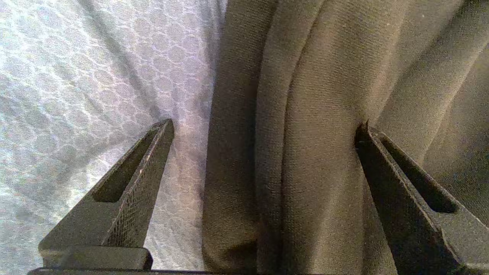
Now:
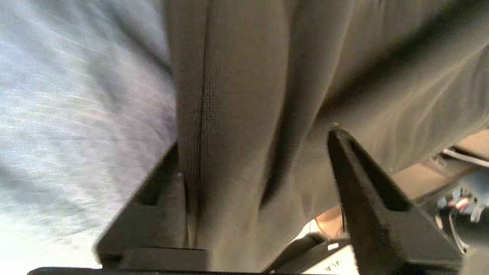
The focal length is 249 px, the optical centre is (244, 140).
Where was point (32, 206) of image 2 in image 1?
out of view
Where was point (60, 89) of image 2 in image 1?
out of view
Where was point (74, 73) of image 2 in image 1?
out of view
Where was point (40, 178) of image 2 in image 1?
out of view
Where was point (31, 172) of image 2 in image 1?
out of view
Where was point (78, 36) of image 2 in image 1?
out of view
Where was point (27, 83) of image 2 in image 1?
out of view
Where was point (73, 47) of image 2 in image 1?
out of view
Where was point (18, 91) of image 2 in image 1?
out of view
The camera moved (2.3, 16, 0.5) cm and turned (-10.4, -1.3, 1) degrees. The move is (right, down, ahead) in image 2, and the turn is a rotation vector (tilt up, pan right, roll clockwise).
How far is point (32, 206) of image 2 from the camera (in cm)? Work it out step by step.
Match in image 1: out of view, so can't triangulate
Depth by eye ≈ 15.5 cm
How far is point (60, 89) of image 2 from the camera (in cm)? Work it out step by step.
Match in image 1: out of view, so can't triangulate
Depth by eye ≈ 13.6 cm
